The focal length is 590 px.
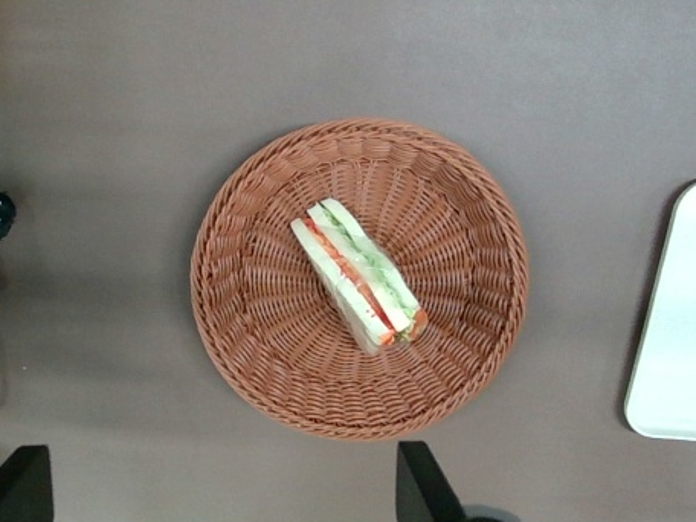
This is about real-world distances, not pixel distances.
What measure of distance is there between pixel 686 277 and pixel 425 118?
29.4cm

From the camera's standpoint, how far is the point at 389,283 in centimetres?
46.3

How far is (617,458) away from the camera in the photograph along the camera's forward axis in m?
0.642

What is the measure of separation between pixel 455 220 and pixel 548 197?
0.090m

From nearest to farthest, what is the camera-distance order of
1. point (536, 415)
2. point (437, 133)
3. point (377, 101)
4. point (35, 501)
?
point (35, 501), point (437, 133), point (377, 101), point (536, 415)

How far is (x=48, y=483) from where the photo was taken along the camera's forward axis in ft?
0.453

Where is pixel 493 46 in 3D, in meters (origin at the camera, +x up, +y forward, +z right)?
(0.185, 0.519, 0.125)

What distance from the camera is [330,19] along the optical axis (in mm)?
504

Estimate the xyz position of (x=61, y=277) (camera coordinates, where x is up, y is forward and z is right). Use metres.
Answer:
(-0.016, 0.553, -0.278)

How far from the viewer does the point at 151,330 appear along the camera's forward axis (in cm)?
57.3

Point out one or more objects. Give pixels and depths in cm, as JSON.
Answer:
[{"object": "sandwich", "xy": [357, 275], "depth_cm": 47.2}]

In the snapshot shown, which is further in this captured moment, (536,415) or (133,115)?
(536,415)

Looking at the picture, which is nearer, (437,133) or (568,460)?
(437,133)

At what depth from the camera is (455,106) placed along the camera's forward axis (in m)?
0.531

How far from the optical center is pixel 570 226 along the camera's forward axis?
0.569 meters

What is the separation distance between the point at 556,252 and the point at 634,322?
0.110 meters

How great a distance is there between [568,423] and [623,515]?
0.131 m

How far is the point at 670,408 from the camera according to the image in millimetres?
626
